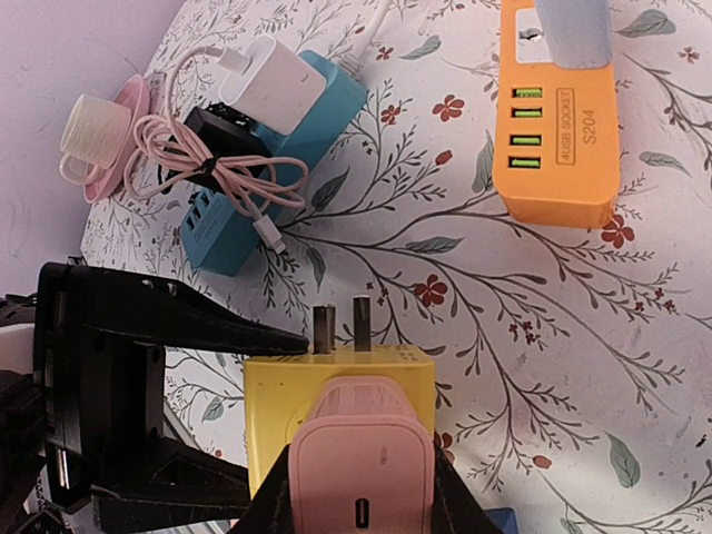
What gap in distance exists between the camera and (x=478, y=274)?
0.163 m

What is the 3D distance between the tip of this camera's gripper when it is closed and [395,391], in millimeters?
22

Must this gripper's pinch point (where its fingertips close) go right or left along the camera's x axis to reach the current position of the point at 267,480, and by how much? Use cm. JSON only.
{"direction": "left", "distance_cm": 2.1}

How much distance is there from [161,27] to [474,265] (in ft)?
2.306

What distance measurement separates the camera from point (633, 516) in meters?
0.102

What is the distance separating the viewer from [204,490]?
12.0 centimetres

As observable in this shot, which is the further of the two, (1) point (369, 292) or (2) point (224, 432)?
(2) point (224, 432)

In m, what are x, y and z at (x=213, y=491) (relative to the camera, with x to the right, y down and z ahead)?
(-0.056, 0.088, 0.122)

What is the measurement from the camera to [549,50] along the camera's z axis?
0.122 metres

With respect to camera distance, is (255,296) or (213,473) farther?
(255,296)

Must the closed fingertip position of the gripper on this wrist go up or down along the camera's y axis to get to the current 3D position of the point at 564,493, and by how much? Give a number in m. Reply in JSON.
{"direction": "down", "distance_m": 0.042}

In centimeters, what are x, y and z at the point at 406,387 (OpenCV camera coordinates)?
(1.4, 3.6, 10.7)

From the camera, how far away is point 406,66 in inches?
8.06

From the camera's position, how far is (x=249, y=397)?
10.7 cm

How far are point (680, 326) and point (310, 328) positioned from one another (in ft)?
0.600

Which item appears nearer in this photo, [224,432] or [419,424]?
[419,424]

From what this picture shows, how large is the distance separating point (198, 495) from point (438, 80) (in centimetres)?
22.8

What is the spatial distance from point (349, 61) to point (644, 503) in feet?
0.950

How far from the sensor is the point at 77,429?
9.9cm

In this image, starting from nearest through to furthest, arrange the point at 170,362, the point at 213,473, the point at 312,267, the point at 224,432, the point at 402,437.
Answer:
1. the point at 402,437
2. the point at 213,473
3. the point at 312,267
4. the point at 224,432
5. the point at 170,362

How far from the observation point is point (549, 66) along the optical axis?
0.125 metres

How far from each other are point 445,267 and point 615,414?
100mm

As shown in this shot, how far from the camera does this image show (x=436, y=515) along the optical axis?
0.226ft

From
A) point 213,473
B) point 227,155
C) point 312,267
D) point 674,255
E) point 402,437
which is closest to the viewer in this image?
point 402,437

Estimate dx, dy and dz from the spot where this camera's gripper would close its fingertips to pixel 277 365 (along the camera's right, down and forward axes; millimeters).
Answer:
(-25, -23, 14)

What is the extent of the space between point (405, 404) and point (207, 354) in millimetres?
217

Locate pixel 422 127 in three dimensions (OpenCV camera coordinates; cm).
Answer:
(3.4, -7.3, 19.1)
